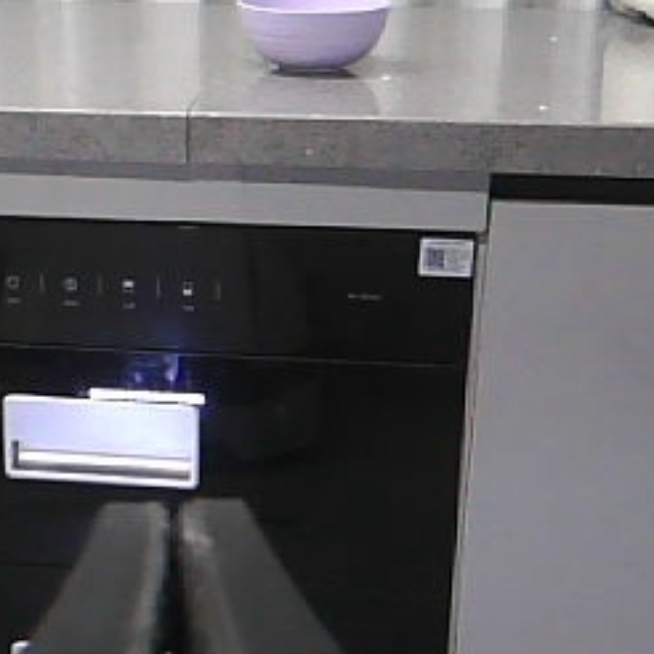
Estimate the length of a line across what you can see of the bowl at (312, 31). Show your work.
Actual size ≈ 11.4 cm
Edges: (245, 31), (381, 31)
Apparent size = 381 - 245 = 136 px
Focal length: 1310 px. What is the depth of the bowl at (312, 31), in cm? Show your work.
Depth = focal length * actual size / apparent size = 1310 * 11.4 / 136 = 109.8 cm
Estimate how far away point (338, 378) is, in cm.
104.6
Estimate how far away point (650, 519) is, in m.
1.044
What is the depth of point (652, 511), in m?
1.041
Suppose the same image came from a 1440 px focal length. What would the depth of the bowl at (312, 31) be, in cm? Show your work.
Depth = focal length * actual size / apparent size = 1440 * 11.4 / 136 = 120.7 cm
